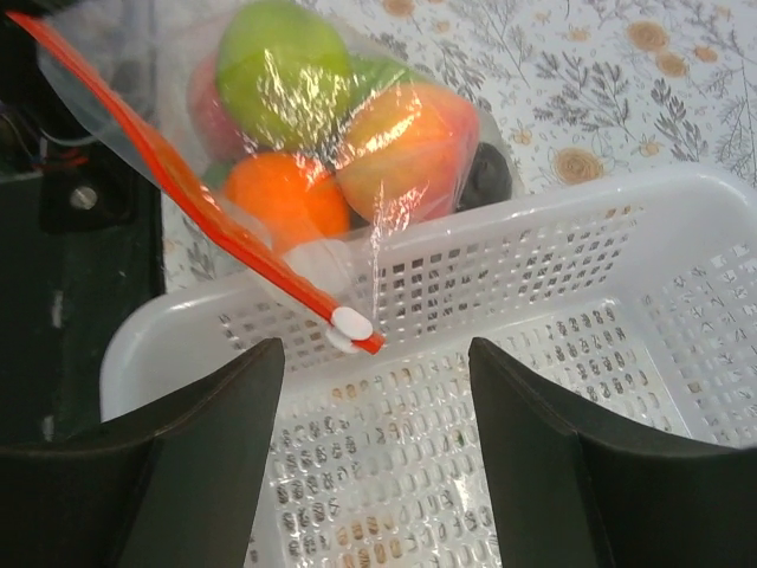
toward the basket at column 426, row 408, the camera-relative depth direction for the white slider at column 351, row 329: farther
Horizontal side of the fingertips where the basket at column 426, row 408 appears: right
